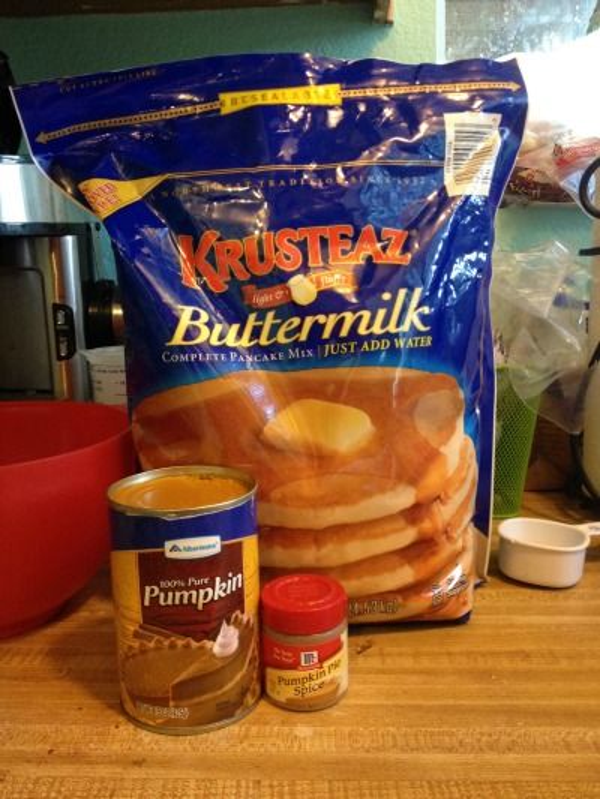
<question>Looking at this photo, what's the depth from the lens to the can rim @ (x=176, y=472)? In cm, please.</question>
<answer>61.5</answer>
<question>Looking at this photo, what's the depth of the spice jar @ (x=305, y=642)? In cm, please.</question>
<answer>57.9</answer>
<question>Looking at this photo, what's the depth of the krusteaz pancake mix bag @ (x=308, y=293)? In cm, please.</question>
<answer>64.7</answer>
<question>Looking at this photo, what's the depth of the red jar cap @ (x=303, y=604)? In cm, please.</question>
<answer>58.5</answer>
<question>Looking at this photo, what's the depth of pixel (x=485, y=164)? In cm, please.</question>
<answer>66.5</answer>
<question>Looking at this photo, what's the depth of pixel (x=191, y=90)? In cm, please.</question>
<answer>66.3</answer>
